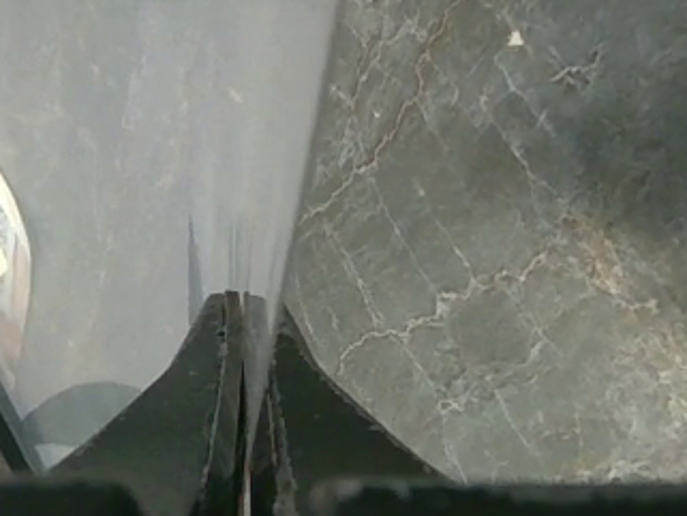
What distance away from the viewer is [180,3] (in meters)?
0.216

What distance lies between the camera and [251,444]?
89mm

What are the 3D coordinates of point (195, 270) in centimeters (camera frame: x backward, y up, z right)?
(-25.0, -0.3, -4.1)

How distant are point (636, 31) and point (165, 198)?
0.149m

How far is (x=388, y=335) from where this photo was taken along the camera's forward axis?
0.197m

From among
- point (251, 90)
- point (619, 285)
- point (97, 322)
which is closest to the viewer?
point (619, 285)

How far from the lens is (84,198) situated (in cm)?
29.2

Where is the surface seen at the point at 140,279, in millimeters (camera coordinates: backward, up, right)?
(-279, -6, -63)

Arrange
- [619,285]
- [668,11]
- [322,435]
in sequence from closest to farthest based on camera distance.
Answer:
[322,435] → [668,11] → [619,285]

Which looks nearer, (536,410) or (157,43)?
(536,410)

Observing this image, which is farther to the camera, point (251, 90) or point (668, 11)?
point (251, 90)

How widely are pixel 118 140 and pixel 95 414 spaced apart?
0.129 metres

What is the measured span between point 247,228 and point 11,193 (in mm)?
157

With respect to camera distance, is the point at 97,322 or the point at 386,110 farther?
the point at 97,322

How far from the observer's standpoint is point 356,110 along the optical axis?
0.181 meters

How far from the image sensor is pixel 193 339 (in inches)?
4.69

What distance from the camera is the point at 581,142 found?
0.477 feet

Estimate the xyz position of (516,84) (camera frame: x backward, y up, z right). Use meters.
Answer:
(-0.151, 0.028, 0.028)

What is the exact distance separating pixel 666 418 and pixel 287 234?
93mm

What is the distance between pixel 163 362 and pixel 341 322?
96 mm

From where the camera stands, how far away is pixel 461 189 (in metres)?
0.168

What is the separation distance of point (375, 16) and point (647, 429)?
0.278 ft

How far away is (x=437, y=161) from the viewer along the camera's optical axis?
6.68 inches
